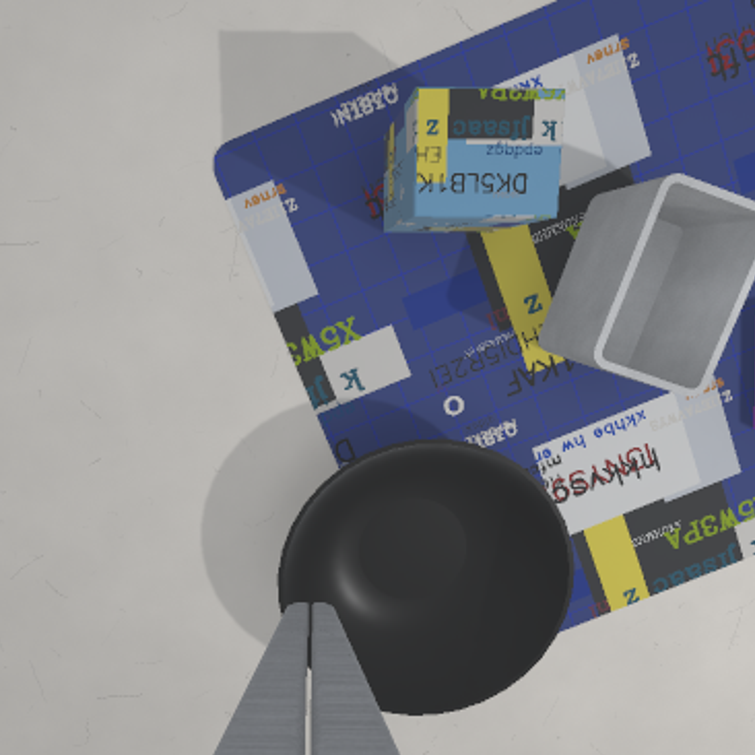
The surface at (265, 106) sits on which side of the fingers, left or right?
I'd say left.
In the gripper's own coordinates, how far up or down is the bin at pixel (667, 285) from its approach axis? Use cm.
5.6 centimeters up.
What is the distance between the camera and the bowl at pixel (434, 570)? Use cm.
I'd say 40.2 centimeters.
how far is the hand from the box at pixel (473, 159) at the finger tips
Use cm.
About 21.4 centimeters from the box at pixel (473, 159).
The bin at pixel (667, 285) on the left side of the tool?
No.
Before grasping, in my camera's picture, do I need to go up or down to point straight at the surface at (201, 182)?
Should be up.
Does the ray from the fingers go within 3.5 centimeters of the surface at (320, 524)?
No.
